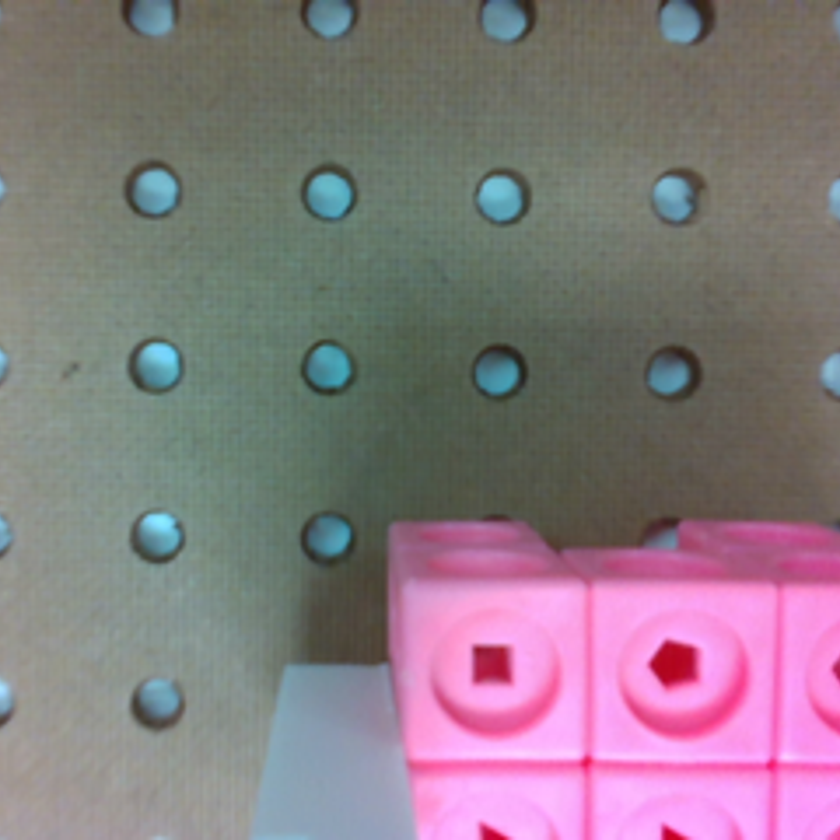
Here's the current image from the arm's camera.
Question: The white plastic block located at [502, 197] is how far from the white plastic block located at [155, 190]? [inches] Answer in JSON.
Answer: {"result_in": 2.0}

